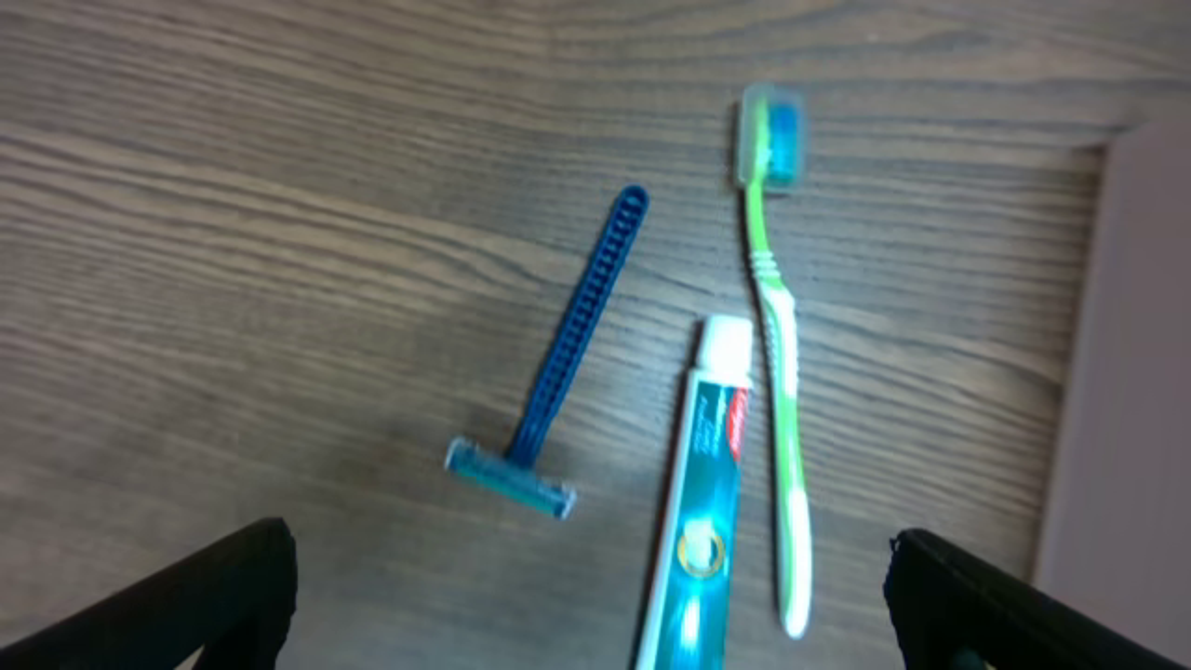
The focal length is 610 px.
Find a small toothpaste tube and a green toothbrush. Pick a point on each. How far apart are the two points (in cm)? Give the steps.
Small toothpaste tube: at (683, 635), depth ≈ 19.1 cm
Green toothbrush: at (767, 142), depth ≈ 20.6 cm
Gap across the image ≈ 16.5 cm
Depth gap = 20.6 - 19.1 = 1.5 cm
Total distance = √(gap across the image² + depth gap²) = √(16.5² + 1.5²) = 16.6 cm
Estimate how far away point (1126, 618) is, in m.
0.176
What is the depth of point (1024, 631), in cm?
6.6
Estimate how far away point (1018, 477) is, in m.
0.215
